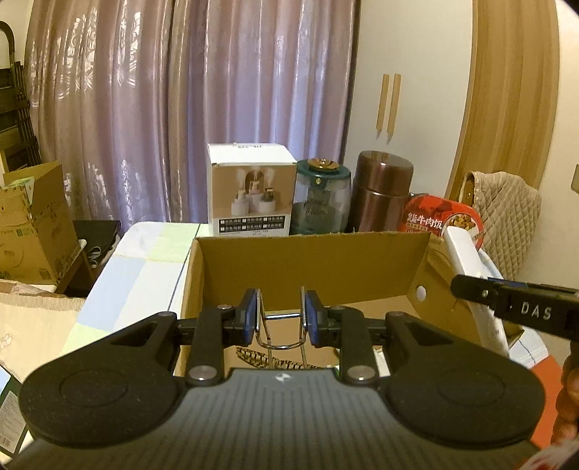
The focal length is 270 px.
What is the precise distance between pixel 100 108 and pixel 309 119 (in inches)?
43.06

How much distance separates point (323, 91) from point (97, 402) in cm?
139.9

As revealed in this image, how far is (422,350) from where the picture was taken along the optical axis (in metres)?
0.062

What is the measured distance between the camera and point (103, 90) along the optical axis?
1.009m

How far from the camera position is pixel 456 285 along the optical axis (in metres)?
0.176

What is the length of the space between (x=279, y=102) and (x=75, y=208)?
135.2 cm

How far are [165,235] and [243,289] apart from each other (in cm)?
26.4

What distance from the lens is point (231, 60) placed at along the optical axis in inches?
42.69

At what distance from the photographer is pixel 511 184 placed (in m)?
0.549

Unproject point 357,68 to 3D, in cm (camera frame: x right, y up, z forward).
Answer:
(35.3, 76.5, 107.9)

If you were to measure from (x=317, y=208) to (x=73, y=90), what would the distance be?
4.753ft

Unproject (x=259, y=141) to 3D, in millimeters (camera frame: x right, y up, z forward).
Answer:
(-113, 431, 1265)

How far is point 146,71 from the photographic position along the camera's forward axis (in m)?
1.021

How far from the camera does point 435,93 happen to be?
59.3 cm

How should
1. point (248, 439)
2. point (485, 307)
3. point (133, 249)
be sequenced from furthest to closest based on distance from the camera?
point (133, 249), point (485, 307), point (248, 439)

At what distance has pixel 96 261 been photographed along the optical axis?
1.068 m

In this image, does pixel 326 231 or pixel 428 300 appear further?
pixel 326 231

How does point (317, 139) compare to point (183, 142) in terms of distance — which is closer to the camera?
point (183, 142)

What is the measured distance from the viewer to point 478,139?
522 mm

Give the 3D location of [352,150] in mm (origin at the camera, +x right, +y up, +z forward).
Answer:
(332, 377, 1218)

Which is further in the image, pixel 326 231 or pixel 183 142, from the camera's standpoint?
pixel 183 142

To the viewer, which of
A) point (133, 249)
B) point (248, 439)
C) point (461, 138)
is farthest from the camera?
point (461, 138)

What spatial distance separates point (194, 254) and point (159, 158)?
3.821 ft
